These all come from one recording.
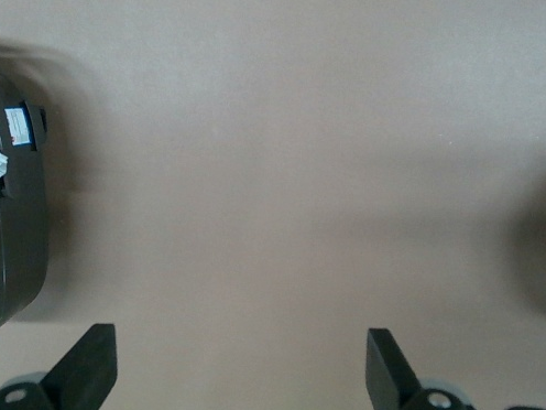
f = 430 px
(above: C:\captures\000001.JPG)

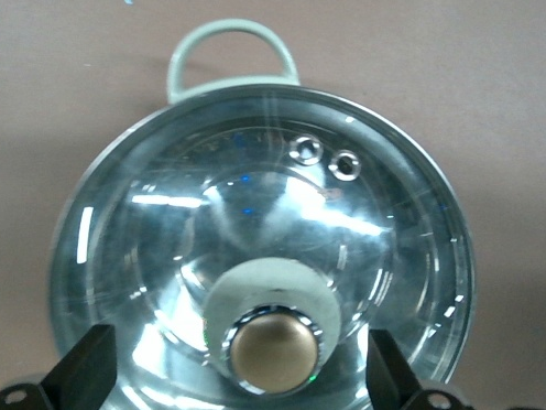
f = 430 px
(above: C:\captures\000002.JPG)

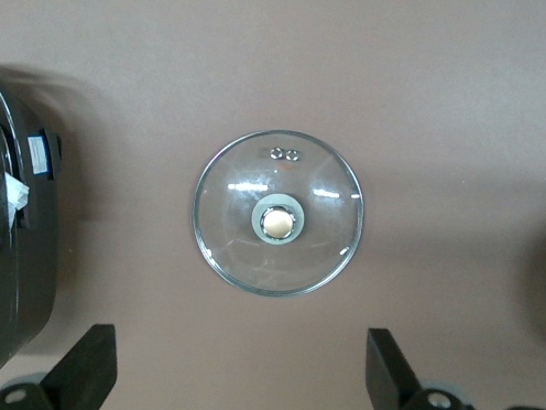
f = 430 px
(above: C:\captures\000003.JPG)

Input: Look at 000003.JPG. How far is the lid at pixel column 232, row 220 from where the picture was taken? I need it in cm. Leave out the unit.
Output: 61
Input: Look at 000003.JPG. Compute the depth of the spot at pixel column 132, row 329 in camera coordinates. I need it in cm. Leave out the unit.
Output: 64
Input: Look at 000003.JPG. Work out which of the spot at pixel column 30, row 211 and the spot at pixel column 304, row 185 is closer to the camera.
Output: spot at pixel column 30, row 211
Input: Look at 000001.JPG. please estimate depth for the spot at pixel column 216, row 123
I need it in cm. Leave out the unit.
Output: 59
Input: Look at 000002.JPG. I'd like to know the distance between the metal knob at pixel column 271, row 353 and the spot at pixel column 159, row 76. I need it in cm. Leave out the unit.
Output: 24
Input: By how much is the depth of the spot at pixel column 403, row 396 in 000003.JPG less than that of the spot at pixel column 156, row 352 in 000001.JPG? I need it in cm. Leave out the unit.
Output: 56
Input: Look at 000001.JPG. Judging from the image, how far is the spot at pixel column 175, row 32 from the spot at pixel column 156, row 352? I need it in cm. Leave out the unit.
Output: 48
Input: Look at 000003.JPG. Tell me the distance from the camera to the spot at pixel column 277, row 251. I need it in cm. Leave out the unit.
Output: 62
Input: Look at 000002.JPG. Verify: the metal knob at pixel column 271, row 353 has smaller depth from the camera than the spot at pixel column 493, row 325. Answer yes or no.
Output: Yes
